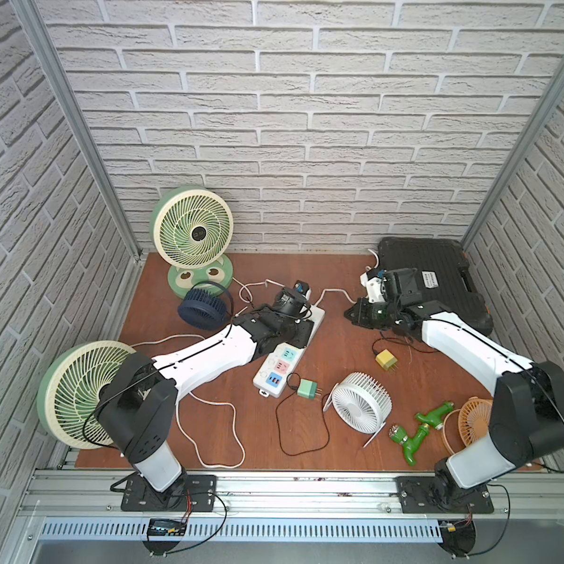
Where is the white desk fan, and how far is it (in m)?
(361, 403), 0.767 m
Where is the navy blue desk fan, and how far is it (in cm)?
(201, 308), 92.9 cm
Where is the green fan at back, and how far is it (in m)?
(192, 226), 0.930 m
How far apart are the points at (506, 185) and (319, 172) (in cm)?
55.4
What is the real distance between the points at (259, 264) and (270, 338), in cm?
59.9
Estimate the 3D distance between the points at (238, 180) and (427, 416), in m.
0.842
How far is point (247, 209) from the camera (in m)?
1.123
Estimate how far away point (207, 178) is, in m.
1.037
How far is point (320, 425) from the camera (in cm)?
85.6
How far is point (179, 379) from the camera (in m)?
0.475
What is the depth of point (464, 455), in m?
0.616
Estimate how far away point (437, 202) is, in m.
1.108
